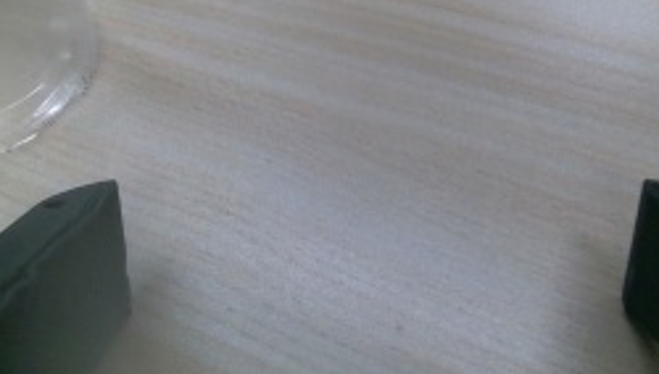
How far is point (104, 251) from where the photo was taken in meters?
0.08

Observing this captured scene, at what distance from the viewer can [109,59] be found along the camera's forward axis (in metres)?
0.12

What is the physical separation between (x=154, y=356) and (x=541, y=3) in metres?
0.11

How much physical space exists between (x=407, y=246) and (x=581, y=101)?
0.05 metres

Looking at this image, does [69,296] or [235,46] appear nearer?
[69,296]

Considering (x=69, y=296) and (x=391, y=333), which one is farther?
(x=391, y=333)

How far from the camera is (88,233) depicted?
0.08 m

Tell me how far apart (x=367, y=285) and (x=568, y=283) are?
36mm

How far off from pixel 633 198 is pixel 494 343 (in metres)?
0.04

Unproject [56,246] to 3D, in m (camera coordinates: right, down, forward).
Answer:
(-0.033, 0.007, 0.070)

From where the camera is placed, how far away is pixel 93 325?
80mm

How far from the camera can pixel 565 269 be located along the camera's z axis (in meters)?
0.11

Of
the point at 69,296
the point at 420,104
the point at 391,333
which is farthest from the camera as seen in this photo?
the point at 420,104

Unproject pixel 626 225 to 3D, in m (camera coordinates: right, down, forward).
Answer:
(0.057, 0.007, 0.110)

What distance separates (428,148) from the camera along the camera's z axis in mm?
117

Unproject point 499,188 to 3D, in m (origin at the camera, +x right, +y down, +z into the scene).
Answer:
(0.033, 0.000, 0.113)

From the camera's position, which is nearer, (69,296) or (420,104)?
(69,296)

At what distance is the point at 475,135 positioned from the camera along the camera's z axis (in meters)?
0.12

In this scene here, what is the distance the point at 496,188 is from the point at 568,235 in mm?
16

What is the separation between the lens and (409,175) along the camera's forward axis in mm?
114

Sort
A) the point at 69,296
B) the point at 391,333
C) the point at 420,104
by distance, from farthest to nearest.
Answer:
1. the point at 420,104
2. the point at 391,333
3. the point at 69,296

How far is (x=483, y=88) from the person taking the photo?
123 millimetres

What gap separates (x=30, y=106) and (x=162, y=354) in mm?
58
